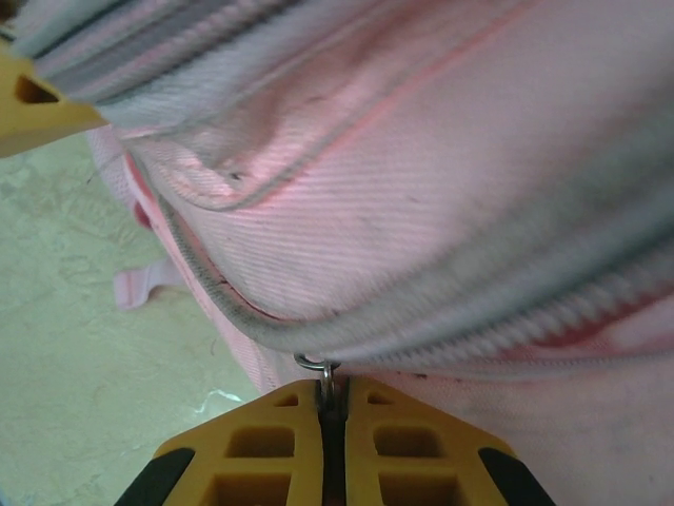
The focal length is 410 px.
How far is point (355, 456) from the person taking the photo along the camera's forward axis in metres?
0.061

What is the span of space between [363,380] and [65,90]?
7.6cm

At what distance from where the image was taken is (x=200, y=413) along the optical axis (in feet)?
0.774

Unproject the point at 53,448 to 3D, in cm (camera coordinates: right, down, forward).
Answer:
(-18.2, 12.5, 25.9)

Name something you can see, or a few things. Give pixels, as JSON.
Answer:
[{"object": "small metal zipper pull ring", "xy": [321, 367]}]

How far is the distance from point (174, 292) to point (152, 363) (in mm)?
45

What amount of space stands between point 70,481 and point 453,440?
28.2cm

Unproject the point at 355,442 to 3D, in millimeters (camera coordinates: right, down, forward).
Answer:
(3, 30, 65)

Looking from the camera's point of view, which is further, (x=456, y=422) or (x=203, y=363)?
(x=203, y=363)

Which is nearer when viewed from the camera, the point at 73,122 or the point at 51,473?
the point at 73,122

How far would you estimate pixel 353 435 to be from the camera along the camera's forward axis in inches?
2.65

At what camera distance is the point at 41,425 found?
0.266 m

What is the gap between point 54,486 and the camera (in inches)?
9.93

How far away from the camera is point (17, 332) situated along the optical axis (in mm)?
293

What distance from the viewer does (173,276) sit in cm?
26.4

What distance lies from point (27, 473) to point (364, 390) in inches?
11.50

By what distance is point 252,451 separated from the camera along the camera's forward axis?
0.237 feet
